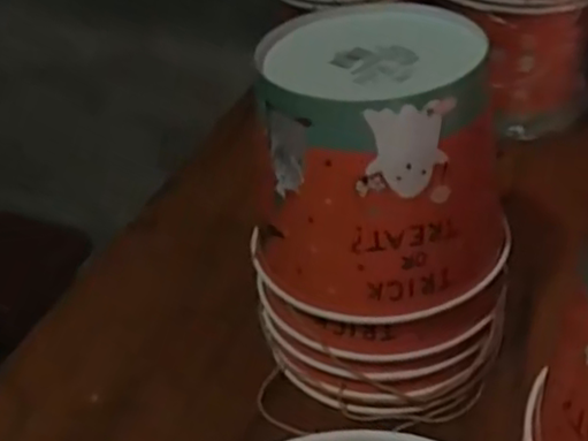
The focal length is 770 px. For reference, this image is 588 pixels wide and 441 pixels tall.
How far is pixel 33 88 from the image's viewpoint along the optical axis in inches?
50.52

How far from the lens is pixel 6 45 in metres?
1.24

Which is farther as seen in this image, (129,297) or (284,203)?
(129,297)

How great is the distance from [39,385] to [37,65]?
0.86 m

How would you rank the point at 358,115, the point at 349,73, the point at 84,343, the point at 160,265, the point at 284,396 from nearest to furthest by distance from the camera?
1. the point at 358,115
2. the point at 349,73
3. the point at 284,396
4. the point at 84,343
5. the point at 160,265

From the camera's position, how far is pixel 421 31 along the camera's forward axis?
448mm

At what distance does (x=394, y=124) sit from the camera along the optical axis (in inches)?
15.06

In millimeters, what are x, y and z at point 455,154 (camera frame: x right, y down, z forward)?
(86, -35, 406)

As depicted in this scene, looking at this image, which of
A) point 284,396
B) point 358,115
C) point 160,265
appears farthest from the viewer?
point 160,265

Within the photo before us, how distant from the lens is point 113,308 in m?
0.59

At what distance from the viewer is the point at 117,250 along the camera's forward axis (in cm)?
65.4

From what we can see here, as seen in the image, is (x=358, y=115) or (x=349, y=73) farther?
(x=349, y=73)

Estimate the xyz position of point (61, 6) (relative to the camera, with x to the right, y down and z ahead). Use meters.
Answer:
(-0.360, -0.332, 1.203)

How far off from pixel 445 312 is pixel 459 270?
31mm

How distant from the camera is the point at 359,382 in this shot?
470mm

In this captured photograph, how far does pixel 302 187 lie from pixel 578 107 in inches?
15.86

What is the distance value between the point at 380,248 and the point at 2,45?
3.283ft

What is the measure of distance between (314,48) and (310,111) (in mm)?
71

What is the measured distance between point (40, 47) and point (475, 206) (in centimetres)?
100.4

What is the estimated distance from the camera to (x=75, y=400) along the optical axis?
524 millimetres

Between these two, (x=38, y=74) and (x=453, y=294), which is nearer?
(x=453, y=294)

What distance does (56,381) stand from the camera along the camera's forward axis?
1.760 ft

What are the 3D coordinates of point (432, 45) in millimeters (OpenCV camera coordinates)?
(80, -101, 440)
